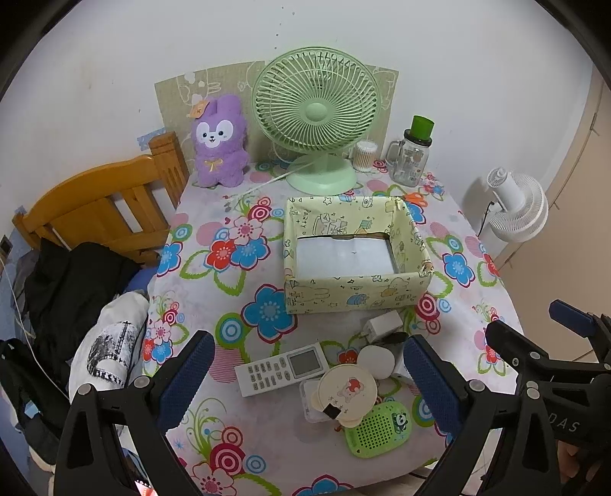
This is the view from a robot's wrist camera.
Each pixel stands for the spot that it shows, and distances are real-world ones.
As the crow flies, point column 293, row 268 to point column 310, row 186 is 11.4 inches.
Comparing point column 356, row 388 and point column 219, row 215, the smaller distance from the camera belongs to point column 356, row 388.
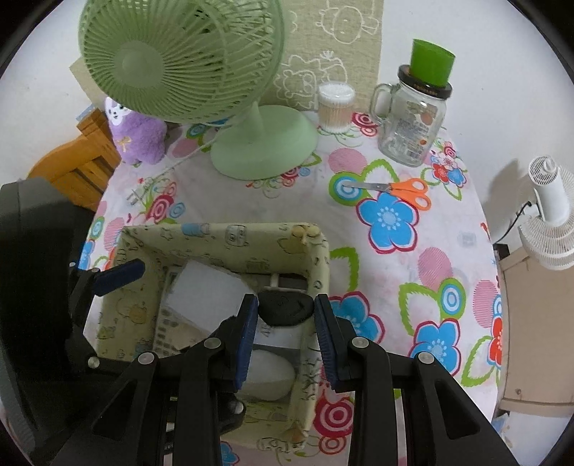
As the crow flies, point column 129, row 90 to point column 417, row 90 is 11.7 inches.
